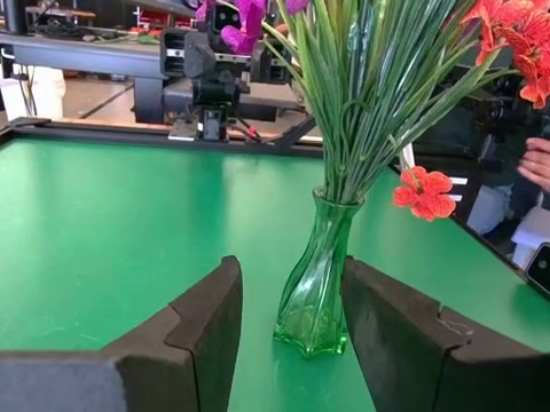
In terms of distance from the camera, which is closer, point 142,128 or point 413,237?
point 413,237

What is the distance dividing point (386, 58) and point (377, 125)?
38 mm

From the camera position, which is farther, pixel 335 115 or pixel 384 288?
pixel 335 115

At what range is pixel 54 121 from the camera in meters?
0.729

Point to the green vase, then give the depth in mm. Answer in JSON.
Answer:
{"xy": [317, 275], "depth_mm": 266}

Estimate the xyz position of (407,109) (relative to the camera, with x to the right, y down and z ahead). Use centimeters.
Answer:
(7.9, -5.8, 22.4)

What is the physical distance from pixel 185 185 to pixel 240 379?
13.74 inches

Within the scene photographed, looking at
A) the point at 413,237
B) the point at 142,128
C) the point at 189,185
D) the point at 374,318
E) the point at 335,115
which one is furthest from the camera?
the point at 142,128

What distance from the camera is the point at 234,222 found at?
1.554 ft

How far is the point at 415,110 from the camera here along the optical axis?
8.92 inches

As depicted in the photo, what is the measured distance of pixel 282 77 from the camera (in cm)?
56.7

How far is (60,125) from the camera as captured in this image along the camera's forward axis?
716 millimetres

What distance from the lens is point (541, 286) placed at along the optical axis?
414 millimetres

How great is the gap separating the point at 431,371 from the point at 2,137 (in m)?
0.773

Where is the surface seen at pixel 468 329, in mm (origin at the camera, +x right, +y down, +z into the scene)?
(34, 22, 66)

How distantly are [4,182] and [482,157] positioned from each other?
908 mm

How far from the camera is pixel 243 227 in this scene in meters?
0.464

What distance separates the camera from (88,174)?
1.812ft
